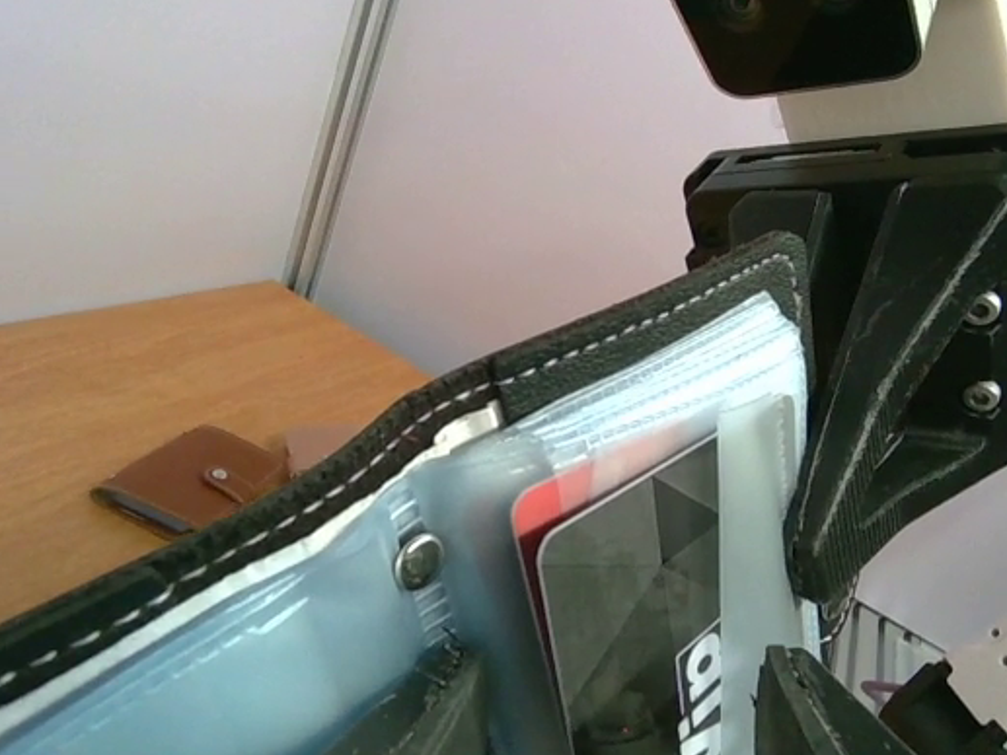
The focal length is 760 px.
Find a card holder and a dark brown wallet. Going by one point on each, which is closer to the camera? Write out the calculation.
Card holder: at (281, 600), depth ≈ 6.9 cm
Dark brown wallet: at (203, 473), depth ≈ 54.0 cm
Depths: 6.9 < 54.0
Closer: card holder
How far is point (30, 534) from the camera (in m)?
0.46
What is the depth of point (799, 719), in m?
0.08
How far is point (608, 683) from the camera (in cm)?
9.3
